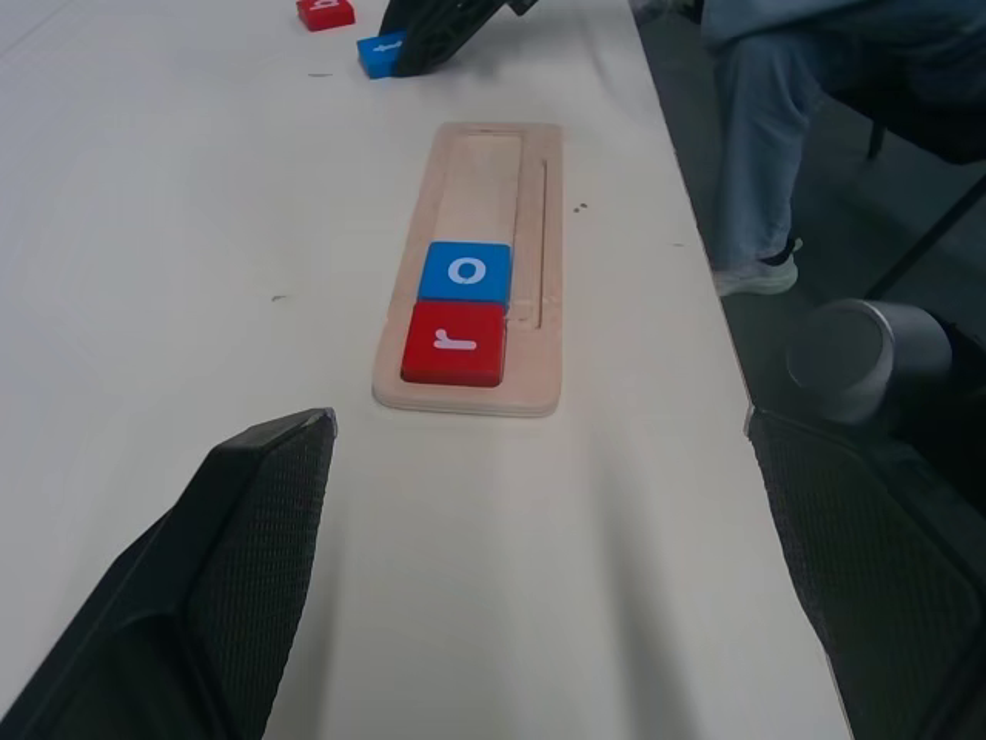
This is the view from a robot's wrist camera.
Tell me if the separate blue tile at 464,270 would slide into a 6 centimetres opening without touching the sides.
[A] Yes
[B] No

A

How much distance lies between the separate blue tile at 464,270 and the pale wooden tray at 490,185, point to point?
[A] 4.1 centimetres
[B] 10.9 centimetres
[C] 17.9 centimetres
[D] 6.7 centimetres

D

